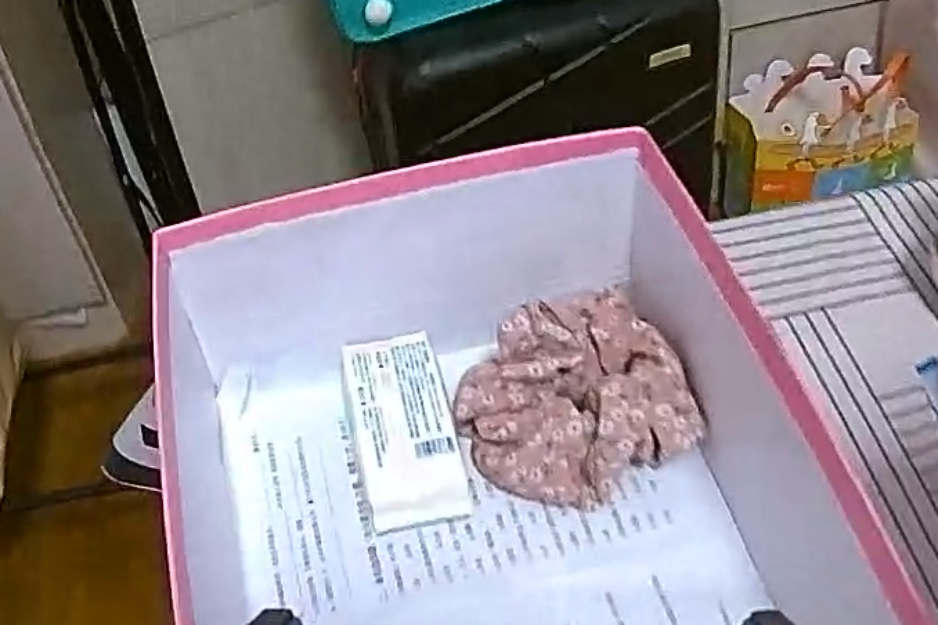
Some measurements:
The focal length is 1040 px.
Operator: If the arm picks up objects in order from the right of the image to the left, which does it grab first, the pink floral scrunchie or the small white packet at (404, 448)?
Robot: the pink floral scrunchie
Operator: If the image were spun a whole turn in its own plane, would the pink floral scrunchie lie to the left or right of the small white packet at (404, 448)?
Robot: right
